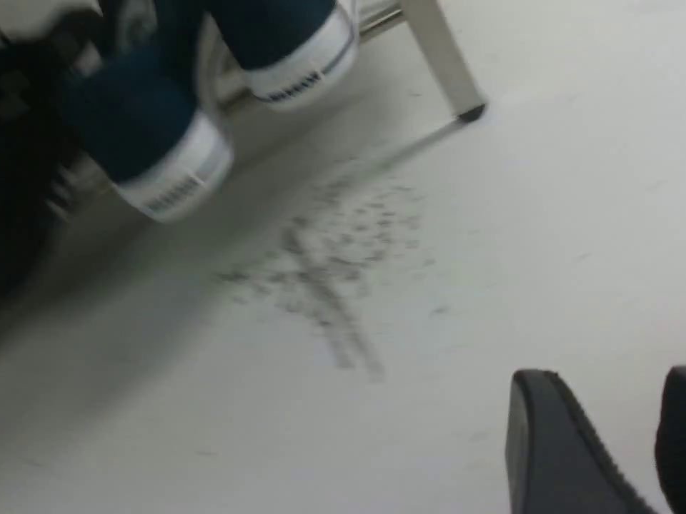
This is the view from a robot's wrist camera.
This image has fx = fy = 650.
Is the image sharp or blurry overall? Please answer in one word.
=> Blurry
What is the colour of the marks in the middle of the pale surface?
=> The marks are dark grey.
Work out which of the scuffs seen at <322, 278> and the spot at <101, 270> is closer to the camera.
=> the scuffs seen at <322, 278>
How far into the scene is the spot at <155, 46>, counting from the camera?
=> 0.350 meters
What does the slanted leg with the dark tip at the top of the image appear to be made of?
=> The leg appears to be made of metal.
